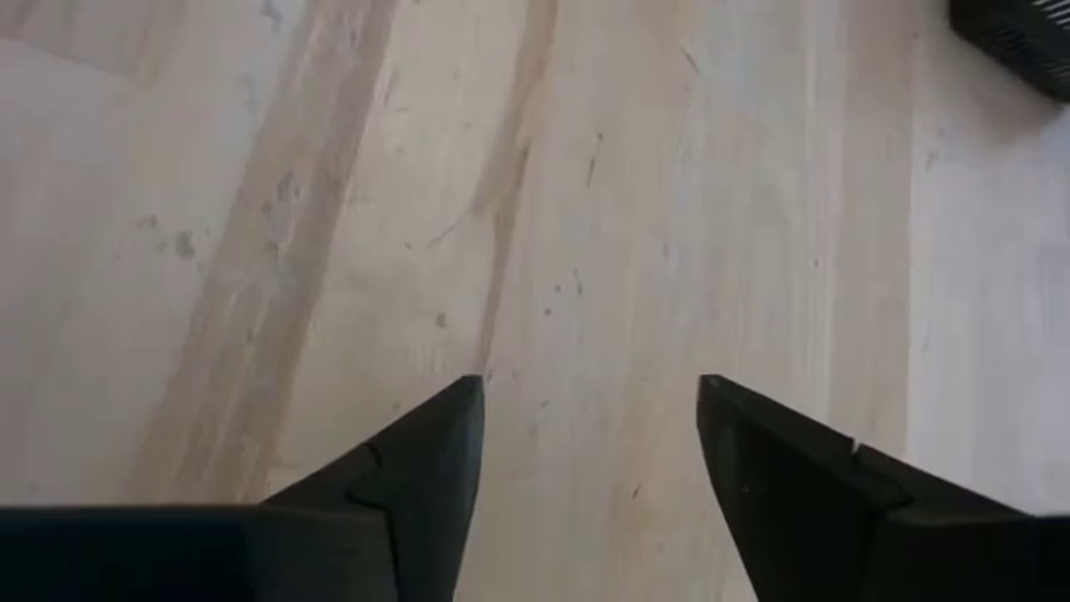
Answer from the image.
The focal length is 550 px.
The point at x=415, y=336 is 0.0 inches above the work surface.
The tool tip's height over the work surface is 1.9 inches.
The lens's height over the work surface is 5.7 inches.
